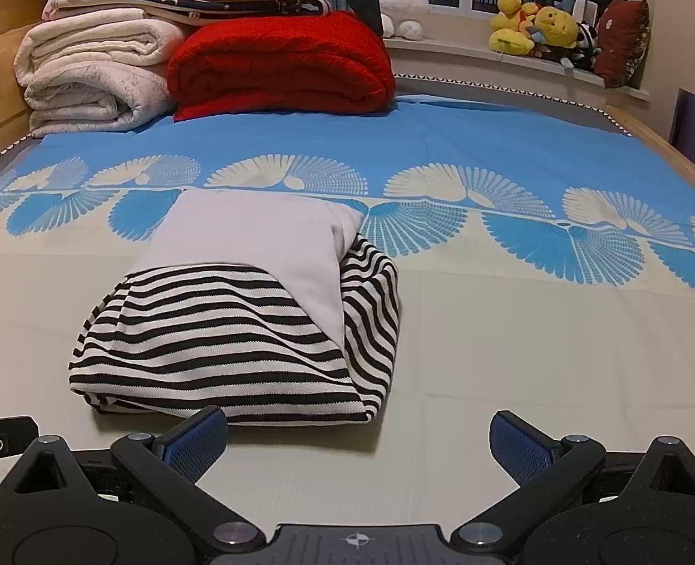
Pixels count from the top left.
From the viewpoint of this photo, the spot at pixel 20,328 is 15.8 inches away.
The spot at pixel 417,0 appears at a camera distance of 49.2 inches.
From the lens, the spot at pixel 80,471 is about 2.6 inches away.
Seen from the camera, the spot at pixel 585,117 lies at a depth of 45.0 inches.
